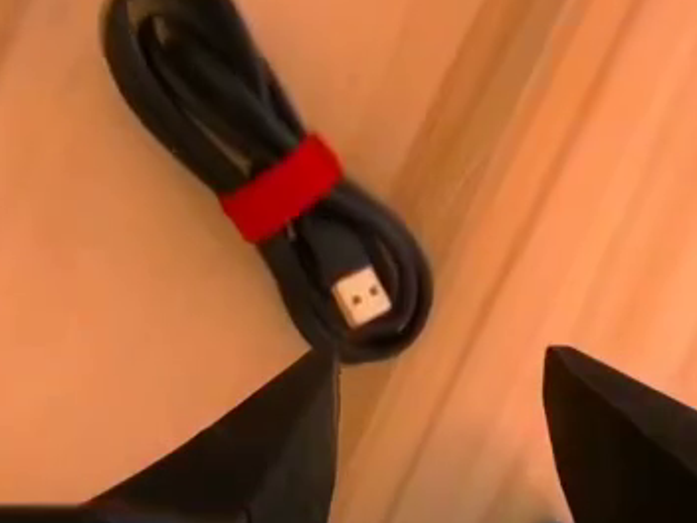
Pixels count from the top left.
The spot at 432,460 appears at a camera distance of 0.22 metres.
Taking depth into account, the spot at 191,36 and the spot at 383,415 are 0.13 metres apart.
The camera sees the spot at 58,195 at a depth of 0.17 metres.
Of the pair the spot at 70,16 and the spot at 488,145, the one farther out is the spot at 488,145.
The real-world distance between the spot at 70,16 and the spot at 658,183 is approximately 0.19 metres.
